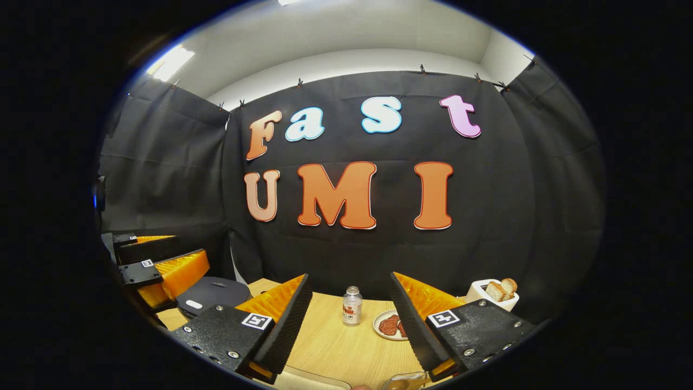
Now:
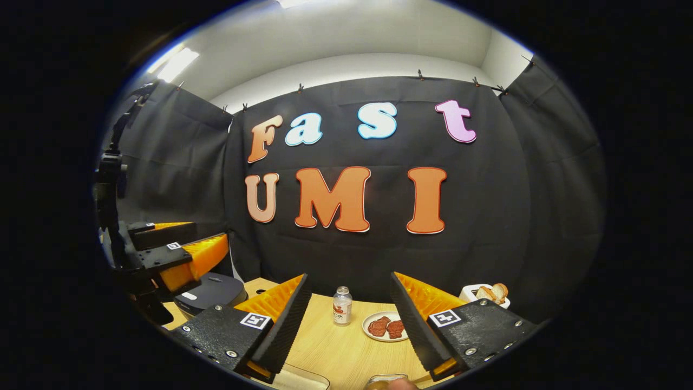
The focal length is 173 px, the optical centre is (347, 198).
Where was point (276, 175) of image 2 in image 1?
[277, 172]
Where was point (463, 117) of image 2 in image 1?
[468, 112]
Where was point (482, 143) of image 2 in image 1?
[487, 138]
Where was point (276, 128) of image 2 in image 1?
[275, 123]
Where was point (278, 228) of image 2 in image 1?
[280, 227]
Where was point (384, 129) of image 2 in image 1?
[389, 123]
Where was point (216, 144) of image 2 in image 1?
[213, 142]
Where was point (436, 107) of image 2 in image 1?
[441, 102]
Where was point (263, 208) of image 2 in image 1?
[264, 206]
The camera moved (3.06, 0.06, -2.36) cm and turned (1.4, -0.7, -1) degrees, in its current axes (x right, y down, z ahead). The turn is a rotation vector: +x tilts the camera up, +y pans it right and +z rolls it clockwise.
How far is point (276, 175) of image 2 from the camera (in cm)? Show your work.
Same point in image 1: (277, 172)
Lens distortion: small
Without the rotation = (277, 172) rotated by (-1.4, 0.7, 1) degrees = (280, 175)
Shift in x = 280 - 276 = 4 px, too small to triangulate
Estimated depth ~ 85.8 cm
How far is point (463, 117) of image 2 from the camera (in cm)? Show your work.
Same point in image 1: (468, 112)
Lens distortion: too large to triangulate
Estimated depth ~ 61.5 cm
